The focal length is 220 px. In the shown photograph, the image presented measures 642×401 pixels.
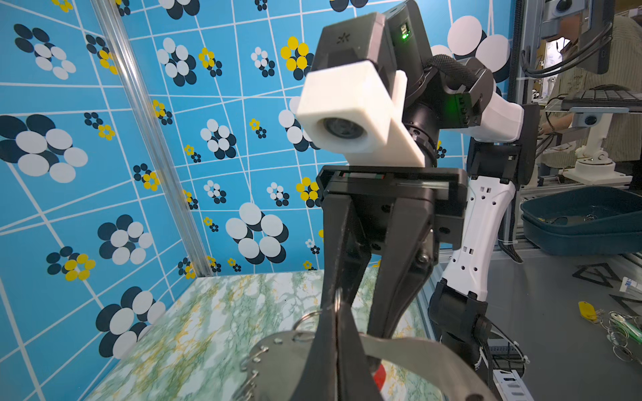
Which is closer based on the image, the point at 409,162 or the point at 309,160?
the point at 409,162

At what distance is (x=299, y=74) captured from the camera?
0.589m

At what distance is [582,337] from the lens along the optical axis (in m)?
0.422

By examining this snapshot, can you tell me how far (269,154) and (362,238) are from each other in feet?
1.853

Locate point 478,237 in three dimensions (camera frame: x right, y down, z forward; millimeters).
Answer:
(241, 81, 376)

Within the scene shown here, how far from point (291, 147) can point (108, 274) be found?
538 millimetres

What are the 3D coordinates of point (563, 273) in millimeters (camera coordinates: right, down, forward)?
(572, 207, 560)

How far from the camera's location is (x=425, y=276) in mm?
141

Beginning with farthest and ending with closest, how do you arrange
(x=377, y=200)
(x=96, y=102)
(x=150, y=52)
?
(x=150, y=52), (x=96, y=102), (x=377, y=200)

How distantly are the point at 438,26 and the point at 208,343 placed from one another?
0.889 meters

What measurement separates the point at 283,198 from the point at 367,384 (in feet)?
2.228

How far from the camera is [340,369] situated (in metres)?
0.062

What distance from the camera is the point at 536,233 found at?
2.093 ft

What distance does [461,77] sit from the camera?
19.6 centimetres

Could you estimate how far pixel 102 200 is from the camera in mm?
543

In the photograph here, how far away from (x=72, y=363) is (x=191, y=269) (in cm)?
32.1

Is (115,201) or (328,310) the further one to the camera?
(115,201)

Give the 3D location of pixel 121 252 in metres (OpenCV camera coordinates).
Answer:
(-0.550, 0.161, 0.575)

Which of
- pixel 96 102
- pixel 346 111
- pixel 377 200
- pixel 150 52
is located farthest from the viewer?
pixel 150 52

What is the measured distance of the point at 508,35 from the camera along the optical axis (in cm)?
52.3

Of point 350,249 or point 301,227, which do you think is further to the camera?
point 301,227

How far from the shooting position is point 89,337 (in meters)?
0.501

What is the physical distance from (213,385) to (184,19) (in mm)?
793
